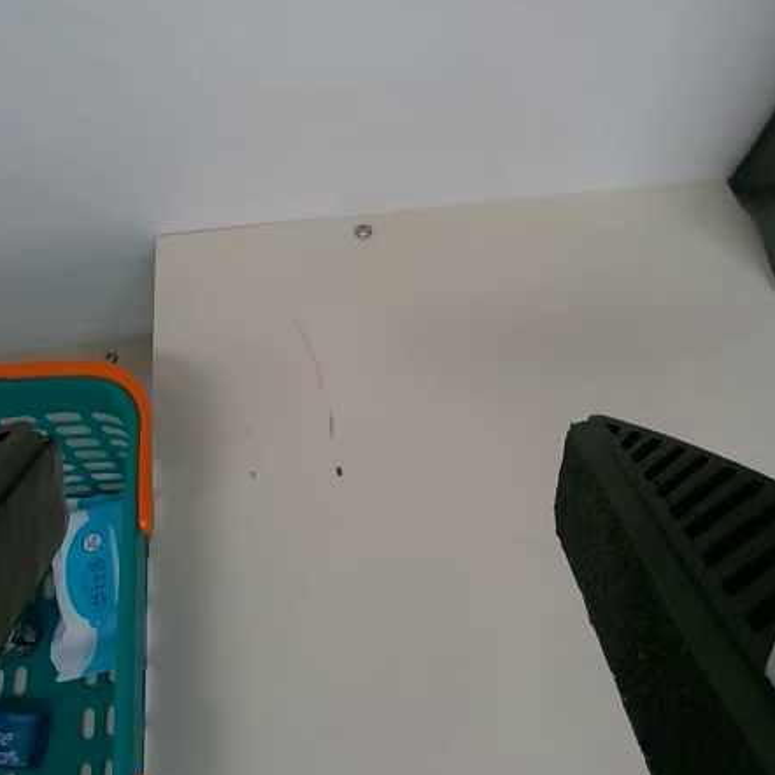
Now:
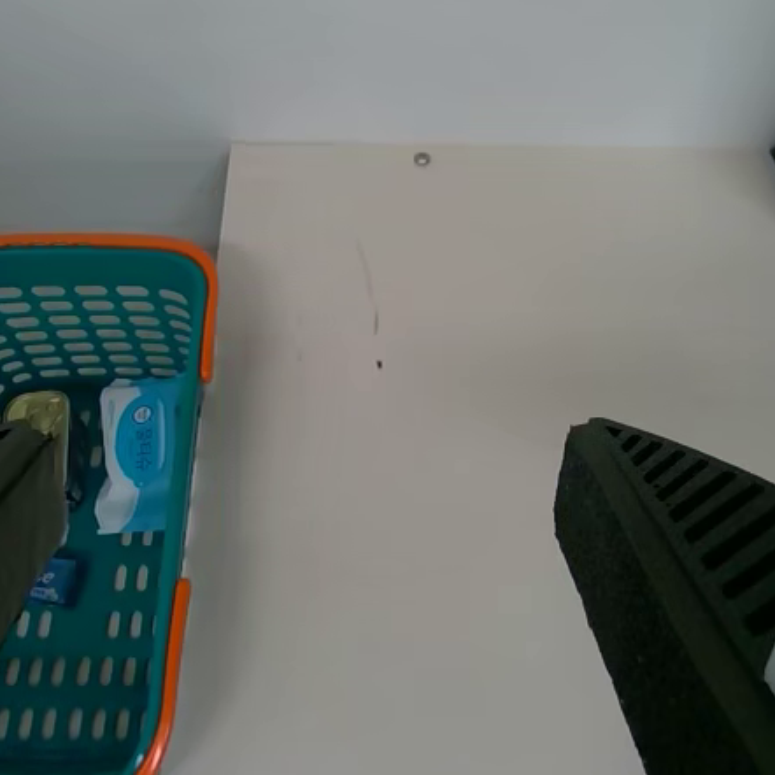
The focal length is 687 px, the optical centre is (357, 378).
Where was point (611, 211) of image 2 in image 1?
[568, 265]
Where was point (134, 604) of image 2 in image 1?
[104, 751]
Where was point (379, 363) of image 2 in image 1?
[339, 471]
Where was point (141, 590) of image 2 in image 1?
[110, 734]
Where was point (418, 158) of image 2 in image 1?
[358, 231]
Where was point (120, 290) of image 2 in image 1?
[50, 417]
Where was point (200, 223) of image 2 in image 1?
[138, 316]
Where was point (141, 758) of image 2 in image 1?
out of view
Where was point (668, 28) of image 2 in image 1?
[606, 74]
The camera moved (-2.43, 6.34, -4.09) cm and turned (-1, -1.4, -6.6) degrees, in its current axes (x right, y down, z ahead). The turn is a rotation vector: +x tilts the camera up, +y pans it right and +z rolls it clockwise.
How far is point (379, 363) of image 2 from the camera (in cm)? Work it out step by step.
Match in image 1: (339, 471)
Lens distortion: small
Without the rotation = (339, 471) rotated by (1, 1.4, 6.6) degrees = (346, 457)
Disparity in y = 457 - 363 = 94 px
Pixels from centre = 457 - 378 = 79 px
Depth = (focal length × move down - pixels from centre × move ahead) / disparity = (687 × 6.34 - 79 × (-4.09)) / 94 = (4355.58 - (-323.11)) / 94 = 4678.69 / 94 = 49.8 cm
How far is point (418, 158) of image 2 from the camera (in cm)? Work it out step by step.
Match in image 1: (358, 231)
Lens distortion: small
Without the rotation = (358, 231) rotated by (1, 1.4, 6.6) degrees = (392, 220)
Disparity in y = 220 - 158 = 62 px
Pixels from centre = 220 - 378 = -158 px
Depth = (focal length × move down - pixels from centre × move ahead) / disparity = (687 × 6.34 - (-158) × (-4.09)) / 62 = (4355.58 - 646.22) / 62 = 3709.36 / 62 = 59.8 cm
